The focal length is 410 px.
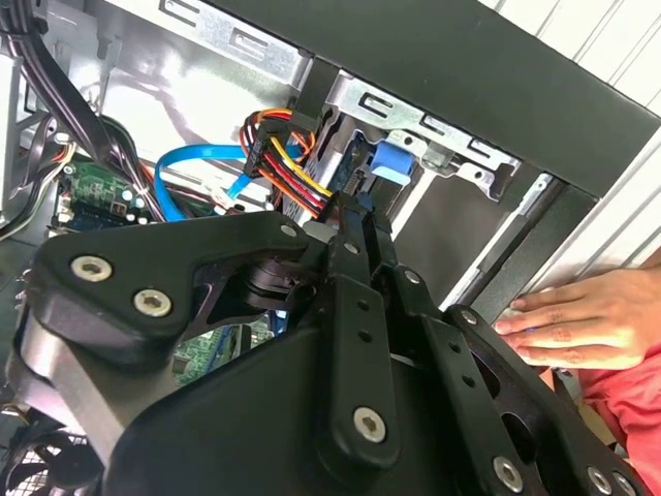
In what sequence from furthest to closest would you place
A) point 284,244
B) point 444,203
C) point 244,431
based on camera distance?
point 444,203, point 284,244, point 244,431

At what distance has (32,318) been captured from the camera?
0.220 feet

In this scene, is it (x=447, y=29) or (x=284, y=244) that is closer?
(x=284, y=244)

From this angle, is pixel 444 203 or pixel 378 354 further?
pixel 444 203

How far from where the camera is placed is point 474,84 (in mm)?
141

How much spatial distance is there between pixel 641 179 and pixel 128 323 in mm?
449

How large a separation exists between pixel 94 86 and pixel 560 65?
0.233 meters

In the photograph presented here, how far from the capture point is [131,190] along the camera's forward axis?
12.23 inches

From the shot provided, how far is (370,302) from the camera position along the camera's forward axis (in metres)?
0.095

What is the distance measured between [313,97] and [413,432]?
11.0 centimetres

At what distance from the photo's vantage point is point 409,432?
0.243 ft

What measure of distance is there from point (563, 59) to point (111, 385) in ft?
0.532

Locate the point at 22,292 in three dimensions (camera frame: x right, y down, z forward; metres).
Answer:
(-0.243, 0.037, 0.321)

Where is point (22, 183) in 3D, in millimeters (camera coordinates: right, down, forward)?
(-178, -36, 235)

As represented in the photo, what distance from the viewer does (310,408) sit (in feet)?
0.227

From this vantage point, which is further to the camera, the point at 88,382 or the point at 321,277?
the point at 321,277

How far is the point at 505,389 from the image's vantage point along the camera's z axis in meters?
0.101

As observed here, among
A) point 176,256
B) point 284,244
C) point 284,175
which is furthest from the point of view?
point 284,175

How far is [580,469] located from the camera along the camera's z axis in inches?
3.03

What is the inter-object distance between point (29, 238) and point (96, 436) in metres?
0.346

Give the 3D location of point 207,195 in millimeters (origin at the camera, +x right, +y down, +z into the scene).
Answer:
(-87, -36, 294)

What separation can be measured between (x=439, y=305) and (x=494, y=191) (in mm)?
62

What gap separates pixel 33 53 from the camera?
6.20 inches
